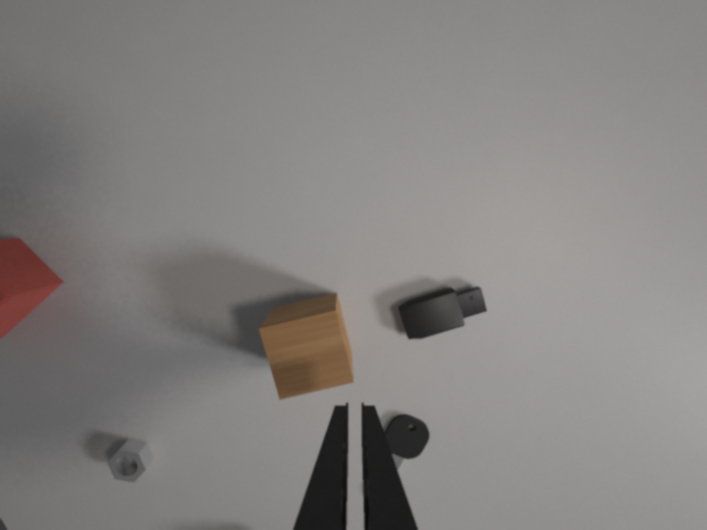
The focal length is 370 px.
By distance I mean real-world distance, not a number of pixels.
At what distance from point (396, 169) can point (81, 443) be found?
0.674 ft

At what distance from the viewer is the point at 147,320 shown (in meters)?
0.18

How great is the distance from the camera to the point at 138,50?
159 millimetres

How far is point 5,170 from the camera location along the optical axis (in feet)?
0.54

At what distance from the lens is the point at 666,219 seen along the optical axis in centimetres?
17.7

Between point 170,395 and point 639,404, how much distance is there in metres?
0.24

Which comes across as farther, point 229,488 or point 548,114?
point 229,488

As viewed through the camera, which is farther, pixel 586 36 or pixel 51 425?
pixel 51 425

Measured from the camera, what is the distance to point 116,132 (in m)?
0.16

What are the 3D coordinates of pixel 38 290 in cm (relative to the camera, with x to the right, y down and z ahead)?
(-13.5, 1.1, 15.9)

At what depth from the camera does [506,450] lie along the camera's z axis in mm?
193

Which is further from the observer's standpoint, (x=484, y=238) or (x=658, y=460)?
(x=658, y=460)

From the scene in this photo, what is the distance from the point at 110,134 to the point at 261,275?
0.295ft

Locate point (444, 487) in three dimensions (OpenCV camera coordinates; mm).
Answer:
(48, 117, 195)

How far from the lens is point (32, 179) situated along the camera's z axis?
0.17 metres

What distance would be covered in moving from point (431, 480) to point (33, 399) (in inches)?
8.00

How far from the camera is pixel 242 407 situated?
0.608 ft
